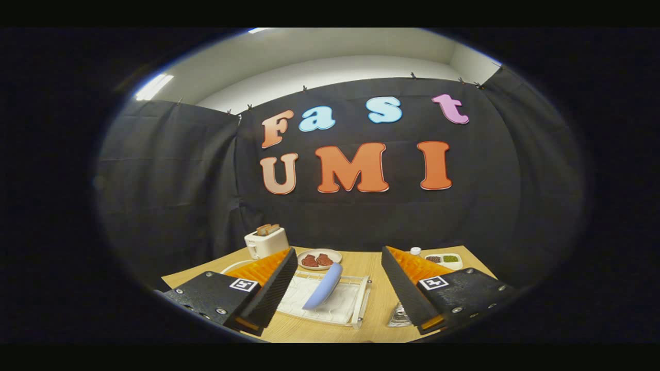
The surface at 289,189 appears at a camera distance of 88.8 cm.
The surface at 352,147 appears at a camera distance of 73.7 cm.
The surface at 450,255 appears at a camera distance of 53.4 cm.
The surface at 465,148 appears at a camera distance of 56.3 cm.
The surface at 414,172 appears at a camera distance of 66.2 cm.
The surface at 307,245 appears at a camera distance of 89.2 cm.
